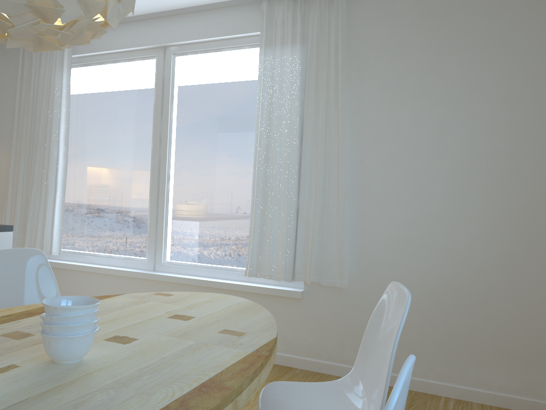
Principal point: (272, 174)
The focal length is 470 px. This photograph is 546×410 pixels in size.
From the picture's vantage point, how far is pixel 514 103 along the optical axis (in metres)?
2.88

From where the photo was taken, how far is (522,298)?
280 centimetres

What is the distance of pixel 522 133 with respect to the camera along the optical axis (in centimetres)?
285

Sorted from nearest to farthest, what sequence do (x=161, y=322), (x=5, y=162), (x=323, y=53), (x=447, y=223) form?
(x=161, y=322) → (x=447, y=223) → (x=323, y=53) → (x=5, y=162)

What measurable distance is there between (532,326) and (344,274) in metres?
1.14

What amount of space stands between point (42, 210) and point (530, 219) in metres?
3.95

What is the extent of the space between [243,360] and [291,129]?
2.22 m

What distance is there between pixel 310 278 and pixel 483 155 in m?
1.36

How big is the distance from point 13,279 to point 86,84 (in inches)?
103

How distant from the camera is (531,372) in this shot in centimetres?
276

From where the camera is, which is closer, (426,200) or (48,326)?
(48,326)

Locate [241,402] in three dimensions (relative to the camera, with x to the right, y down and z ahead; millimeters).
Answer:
(-79, 563, 1169)

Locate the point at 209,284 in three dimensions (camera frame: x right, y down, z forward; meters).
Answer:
(-0.48, 0.84, 3.62)

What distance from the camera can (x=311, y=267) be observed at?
3204 mm

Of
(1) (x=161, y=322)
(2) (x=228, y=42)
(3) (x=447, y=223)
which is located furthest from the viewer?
(2) (x=228, y=42)

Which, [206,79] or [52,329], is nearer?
[52,329]

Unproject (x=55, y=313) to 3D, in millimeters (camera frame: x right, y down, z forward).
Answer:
(-572, 363, 1243)

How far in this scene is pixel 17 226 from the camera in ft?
14.6

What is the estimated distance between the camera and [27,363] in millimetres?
1252

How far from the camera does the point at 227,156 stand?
379 centimetres

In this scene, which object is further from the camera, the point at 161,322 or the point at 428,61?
the point at 428,61

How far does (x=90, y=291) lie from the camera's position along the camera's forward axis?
13.7ft

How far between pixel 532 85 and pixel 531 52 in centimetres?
20
